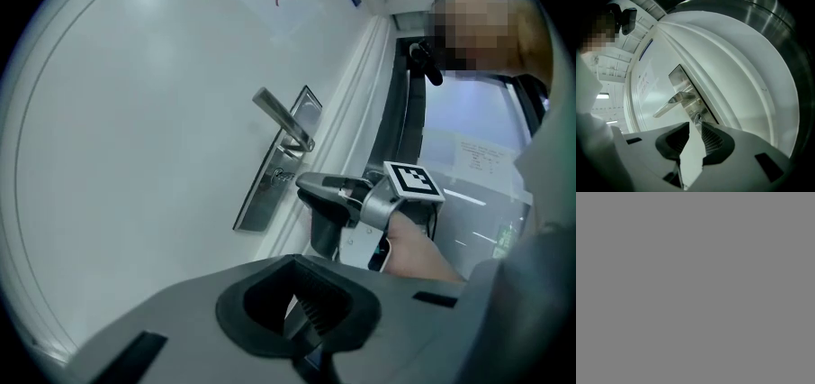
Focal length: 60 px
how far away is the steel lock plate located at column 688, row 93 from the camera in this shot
15.7 centimeters

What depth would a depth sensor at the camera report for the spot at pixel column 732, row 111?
11.2 centimeters

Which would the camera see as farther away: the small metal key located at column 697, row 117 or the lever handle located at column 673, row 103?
The small metal key

